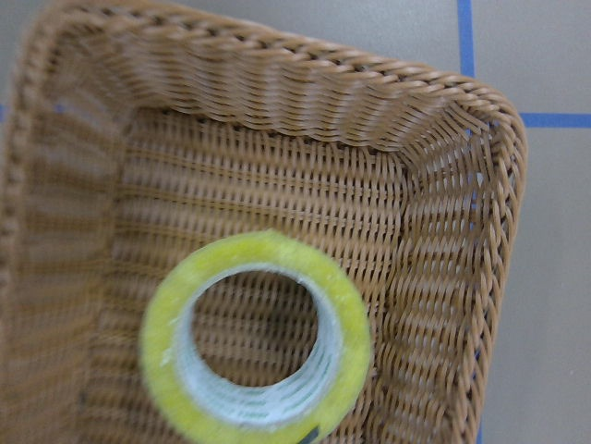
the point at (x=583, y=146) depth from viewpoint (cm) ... 30.1
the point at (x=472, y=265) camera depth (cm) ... 22.5
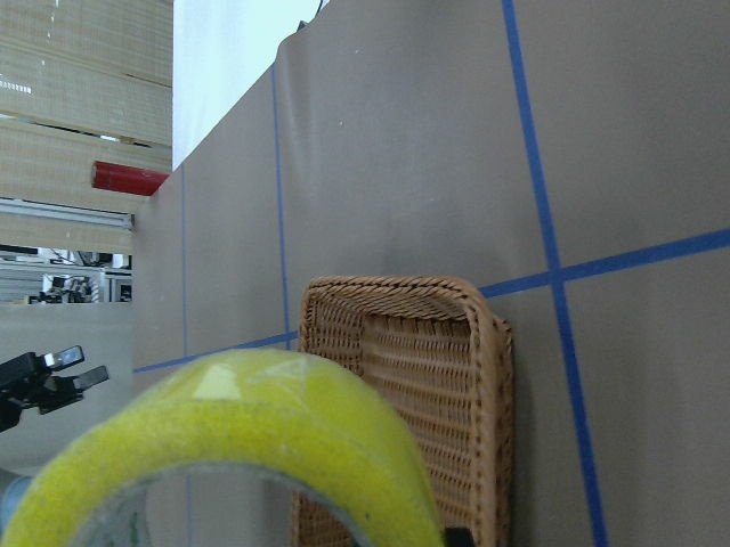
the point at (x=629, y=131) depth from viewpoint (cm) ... 34.5
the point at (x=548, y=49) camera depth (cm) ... 39.9
